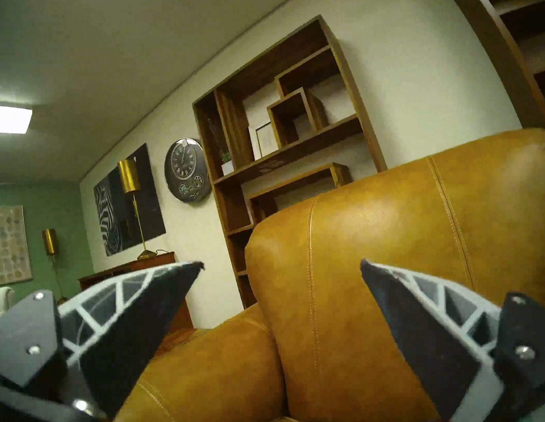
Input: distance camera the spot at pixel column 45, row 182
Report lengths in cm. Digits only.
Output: 323.4
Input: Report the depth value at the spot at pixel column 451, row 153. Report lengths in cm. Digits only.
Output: 47.6
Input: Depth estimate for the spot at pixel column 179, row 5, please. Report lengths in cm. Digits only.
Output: 146.6
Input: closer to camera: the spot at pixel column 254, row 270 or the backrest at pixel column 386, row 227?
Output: backrest at pixel column 386, row 227
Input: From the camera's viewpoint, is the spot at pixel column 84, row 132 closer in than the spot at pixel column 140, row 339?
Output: no
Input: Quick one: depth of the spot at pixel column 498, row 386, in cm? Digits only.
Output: 4.1
